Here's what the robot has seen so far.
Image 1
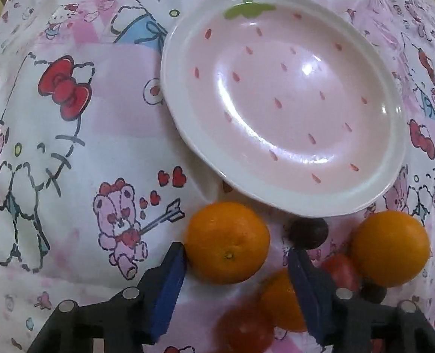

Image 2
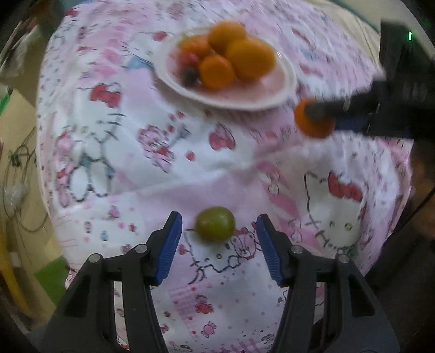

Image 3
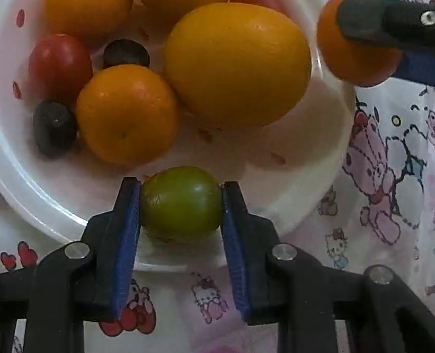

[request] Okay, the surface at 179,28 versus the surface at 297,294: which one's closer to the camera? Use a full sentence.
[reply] Between the surface at 179,28 and the surface at 297,294, the lens is nearest to the surface at 297,294.
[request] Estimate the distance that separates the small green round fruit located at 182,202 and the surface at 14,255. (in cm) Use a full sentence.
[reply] The distance from the small green round fruit located at 182,202 to the surface at 14,255 is 7.6 centimeters.
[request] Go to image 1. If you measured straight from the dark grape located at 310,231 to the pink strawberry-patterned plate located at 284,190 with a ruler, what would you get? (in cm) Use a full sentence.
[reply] The vector from the dark grape located at 310,231 to the pink strawberry-patterned plate located at 284,190 has a length of 3.3 centimeters.
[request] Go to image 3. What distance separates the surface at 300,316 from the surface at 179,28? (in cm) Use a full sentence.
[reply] The Euclidean distance from the surface at 300,316 to the surface at 179,28 measures 11.0 centimeters.
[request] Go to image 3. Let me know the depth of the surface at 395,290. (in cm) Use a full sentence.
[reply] The surface at 395,290 sits 6.9 centimeters from the camera.
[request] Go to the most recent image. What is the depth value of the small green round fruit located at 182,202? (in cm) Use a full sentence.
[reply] The estimated depth of the small green round fruit located at 182,202 from the camera is 11.5 centimeters.
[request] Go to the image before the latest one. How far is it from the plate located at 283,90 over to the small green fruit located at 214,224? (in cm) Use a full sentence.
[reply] distance from the plate located at 283,90 to the small green fruit located at 214,224 is roughly 18.4 centimeters
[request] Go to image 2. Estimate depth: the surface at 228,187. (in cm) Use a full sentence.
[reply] Looking through the camera, the surface at 228,187 is about 15.6 centimeters away.
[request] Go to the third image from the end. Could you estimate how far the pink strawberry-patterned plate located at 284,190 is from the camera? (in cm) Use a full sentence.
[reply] The pink strawberry-patterned plate located at 284,190 lies at roughly 12.8 centimeters from the camera.
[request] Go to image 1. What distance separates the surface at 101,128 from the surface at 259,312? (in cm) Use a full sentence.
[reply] The distance from the surface at 101,128 to the surface at 259,312 is 13.7 centimeters.
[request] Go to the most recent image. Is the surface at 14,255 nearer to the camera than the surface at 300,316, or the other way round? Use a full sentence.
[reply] Of the two, the surface at 300,316 and the surface at 14,255, the one nearest the camera is the surface at 300,316.
